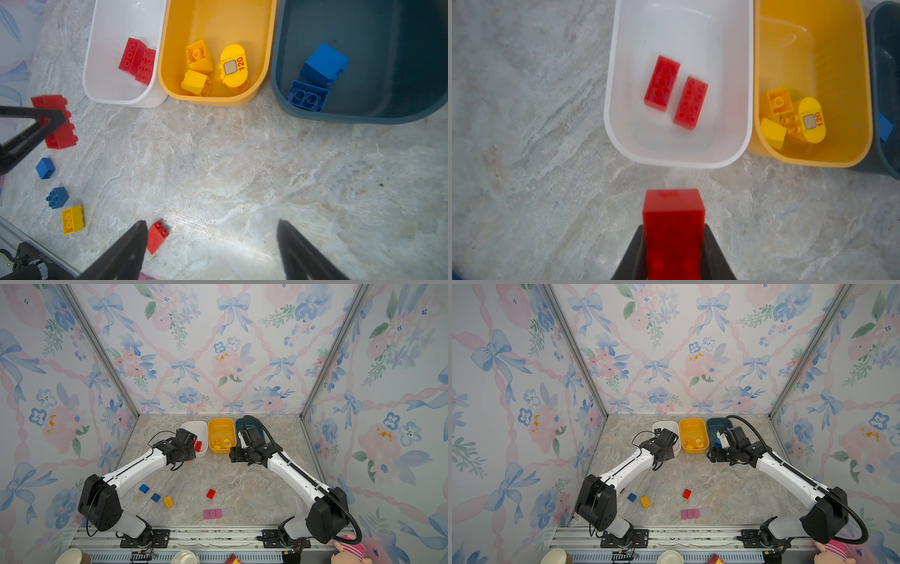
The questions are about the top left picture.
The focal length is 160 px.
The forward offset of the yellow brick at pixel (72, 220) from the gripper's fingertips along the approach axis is 6 inches.
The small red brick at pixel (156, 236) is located 9 inches from the end effector's fingertips.
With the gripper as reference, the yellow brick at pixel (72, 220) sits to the left.
